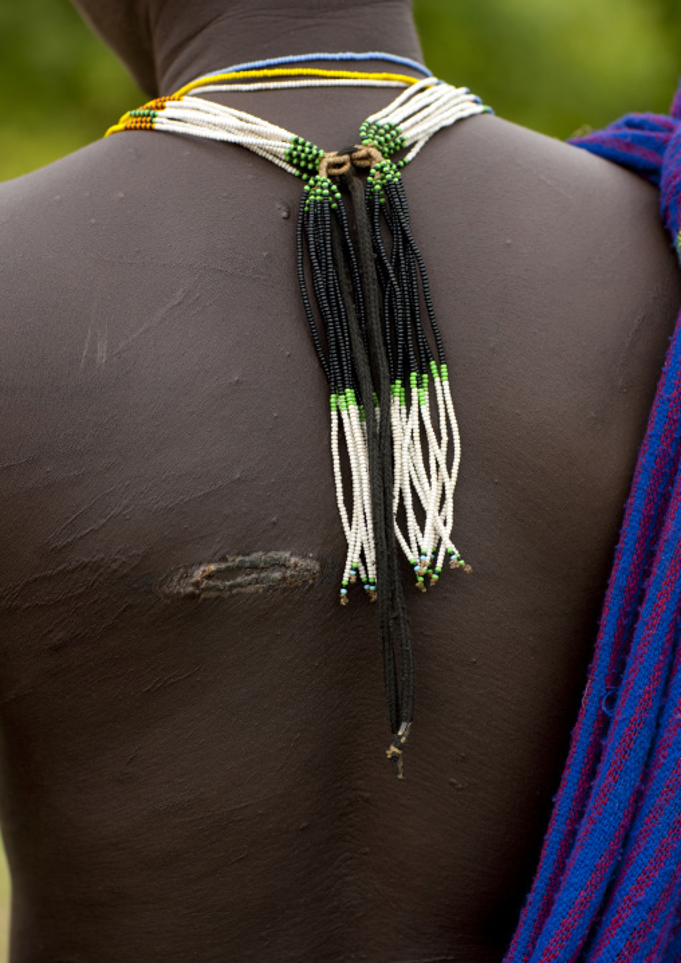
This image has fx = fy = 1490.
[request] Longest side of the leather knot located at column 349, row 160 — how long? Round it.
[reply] 1 in
